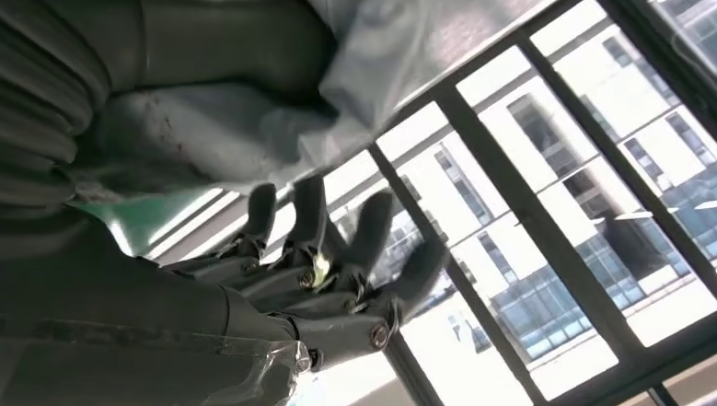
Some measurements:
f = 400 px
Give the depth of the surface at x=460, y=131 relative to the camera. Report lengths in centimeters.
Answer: 310.1 centimeters
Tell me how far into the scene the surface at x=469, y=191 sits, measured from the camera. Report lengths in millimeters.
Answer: 3062 millimeters
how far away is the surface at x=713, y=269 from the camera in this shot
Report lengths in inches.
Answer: 104.8 inches
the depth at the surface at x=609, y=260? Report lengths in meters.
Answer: 2.808 meters
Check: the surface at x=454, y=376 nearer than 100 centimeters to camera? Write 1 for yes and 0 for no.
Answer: 0
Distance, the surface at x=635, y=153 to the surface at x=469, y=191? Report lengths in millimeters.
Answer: 1152 millimeters
